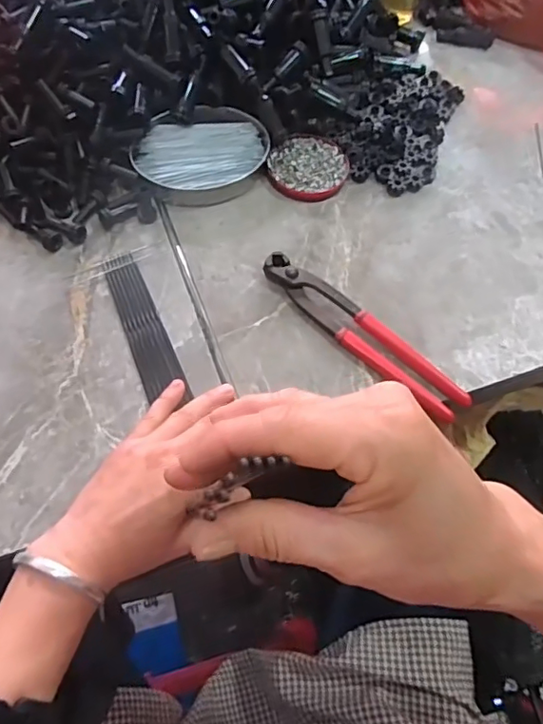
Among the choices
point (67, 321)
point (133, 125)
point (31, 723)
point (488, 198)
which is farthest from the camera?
point (488, 198)

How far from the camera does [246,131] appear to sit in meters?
0.546

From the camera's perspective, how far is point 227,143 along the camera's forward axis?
53.8 cm

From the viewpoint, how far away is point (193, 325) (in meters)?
0.460

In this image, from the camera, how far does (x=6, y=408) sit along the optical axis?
0.410 m

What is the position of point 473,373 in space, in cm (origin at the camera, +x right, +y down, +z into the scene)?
(16.6, 0.8, 46.8)

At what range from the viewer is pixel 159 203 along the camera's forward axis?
0.514 metres

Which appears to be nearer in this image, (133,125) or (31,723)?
(31,723)

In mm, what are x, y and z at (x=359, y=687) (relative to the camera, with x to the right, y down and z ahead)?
(74, 277, 493)

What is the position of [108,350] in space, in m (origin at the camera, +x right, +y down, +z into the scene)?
(-0.135, -0.011, 0.441)

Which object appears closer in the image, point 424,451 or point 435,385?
point 424,451

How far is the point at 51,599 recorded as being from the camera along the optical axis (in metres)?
0.316

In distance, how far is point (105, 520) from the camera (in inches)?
13.60

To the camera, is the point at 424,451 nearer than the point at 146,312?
Yes

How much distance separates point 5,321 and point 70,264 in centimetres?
7.6

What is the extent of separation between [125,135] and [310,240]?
20.4 cm

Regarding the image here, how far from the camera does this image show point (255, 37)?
20.69 inches

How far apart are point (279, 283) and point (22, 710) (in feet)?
1.134

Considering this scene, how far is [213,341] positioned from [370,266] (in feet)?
0.544

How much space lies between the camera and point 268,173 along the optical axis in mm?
532

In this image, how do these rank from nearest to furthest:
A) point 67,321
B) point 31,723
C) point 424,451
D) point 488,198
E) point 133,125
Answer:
point 424,451 → point 31,723 → point 67,321 → point 133,125 → point 488,198

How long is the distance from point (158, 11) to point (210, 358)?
1.154ft

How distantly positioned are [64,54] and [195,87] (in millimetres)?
128
